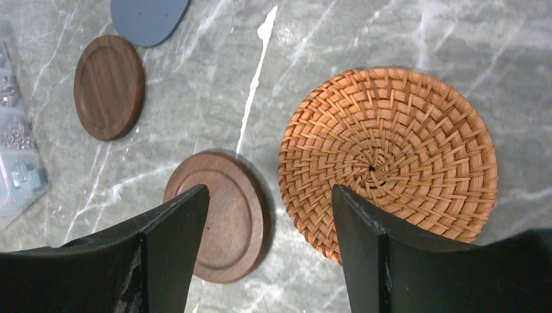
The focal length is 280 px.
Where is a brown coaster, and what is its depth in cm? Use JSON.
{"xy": [110, 81], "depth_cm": 23.7}
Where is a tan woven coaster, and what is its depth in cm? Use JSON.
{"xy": [386, 136], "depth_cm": 14.2}
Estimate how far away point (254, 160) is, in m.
0.183
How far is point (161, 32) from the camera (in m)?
0.214
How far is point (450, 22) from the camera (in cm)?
13.3
